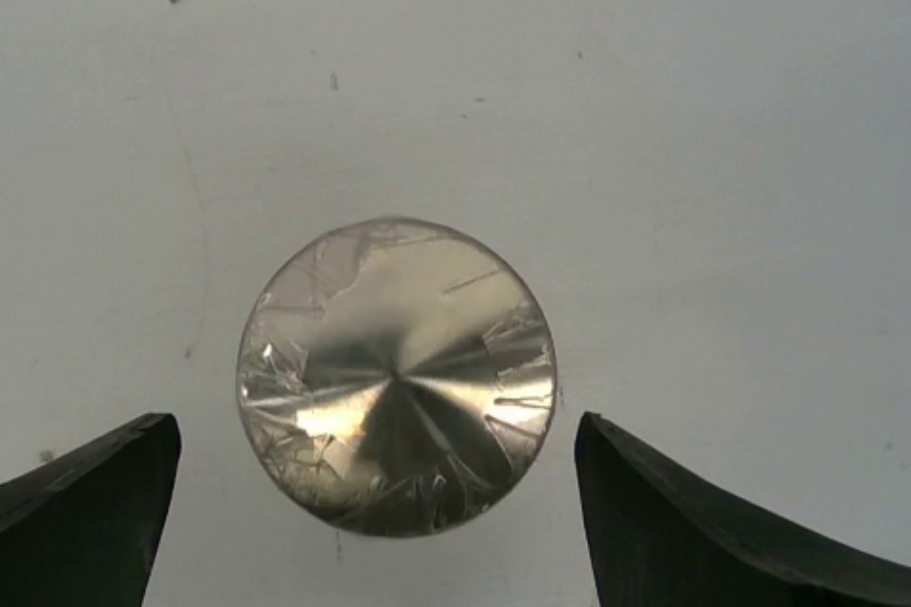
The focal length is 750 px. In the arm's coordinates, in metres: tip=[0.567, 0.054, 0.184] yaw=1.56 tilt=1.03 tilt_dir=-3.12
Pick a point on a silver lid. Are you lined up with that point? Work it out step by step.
Silver lid: pixel (397, 376)
Going straight down, the gripper lands at: (378, 433)
Offset right in the image ≈ 0.004 m
Offset up in the image ≈ 0.012 m
Image right, in the arm's axes = (cos(yaw), sin(yaw)) = (cos(1.56), sin(1.56)) = (0.011, 1.000)
Image up, in the arm's axes = (-sin(yaw), cos(yaw)) = (-1.000, 0.011)
Move = offset right × image right + offset up × image up = 0.004 × (0.011, 1.000) + 0.012 × (-1.000, 0.011) = (-0.012, 0.004) m
New position = tip + move = (0.567, 0.054) + (-0.012, 0.004) = (0.555, 0.058) m
Length of the move = √((-0.012)² + 0.004²) = 0.013 m
Lined up (within 0.02 m)? 0.013 < 0.02, so yes
